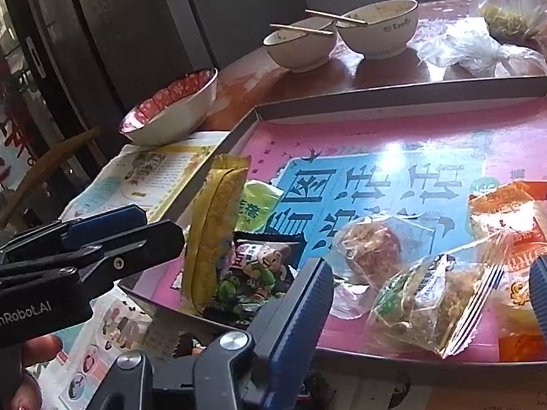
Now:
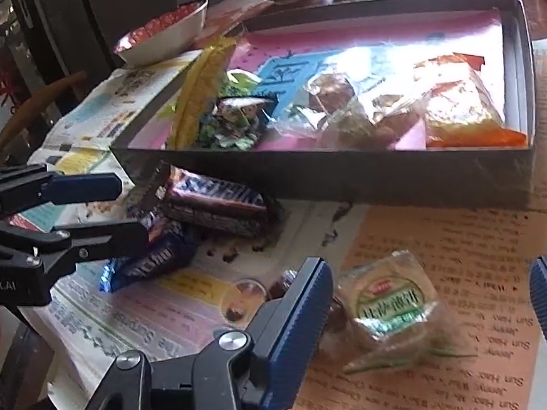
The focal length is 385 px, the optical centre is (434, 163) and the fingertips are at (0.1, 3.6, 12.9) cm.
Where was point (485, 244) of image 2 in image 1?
out of view
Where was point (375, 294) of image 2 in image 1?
out of view
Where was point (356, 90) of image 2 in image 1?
[402, 244]
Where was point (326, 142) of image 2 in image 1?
[376, 339]
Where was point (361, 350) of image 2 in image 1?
out of view
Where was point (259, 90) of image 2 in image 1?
[281, 209]
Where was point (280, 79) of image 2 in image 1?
[304, 194]
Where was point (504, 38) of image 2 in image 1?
out of view
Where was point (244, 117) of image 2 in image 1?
[267, 271]
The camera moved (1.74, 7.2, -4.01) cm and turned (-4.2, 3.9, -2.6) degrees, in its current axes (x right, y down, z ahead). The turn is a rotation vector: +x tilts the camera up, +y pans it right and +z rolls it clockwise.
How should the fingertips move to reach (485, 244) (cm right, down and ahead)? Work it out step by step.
Same point in image 1: out of view, so can't triangulate
Estimated depth ≈ 18.1 cm
Right of the camera = (x - centre x) · depth / focal length = (485 - 434) · 18.1 / 385 = 2.4 cm
Down from the camera = (y - centre y) · depth / focal length = (244 - 163) · 18.1 / 385 = 3.8 cm
Offset = (right, down, depth) - fingertips = (2.4, 3.8, 18.1) - (0.1, 3.6, 12.9) = (2.3, 0.2, 5.2) cm
Is that point where the fingertips would close? no
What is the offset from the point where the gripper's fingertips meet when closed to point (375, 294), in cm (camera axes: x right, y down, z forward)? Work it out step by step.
Same point in image 1: out of view, so can't triangulate
Estimated depth ≈ 14.2 cm
Right of the camera ≈ -2.3 cm
Down from the camera ≈ 5.1 cm
Offset = (right, down, depth) - fingertips = (-2.3, 5.1, 14.2) - (0.1, 3.6, 12.9) = (-2.4, 1.5, 1.3) cm
Is that point where the fingertips would close? maybe
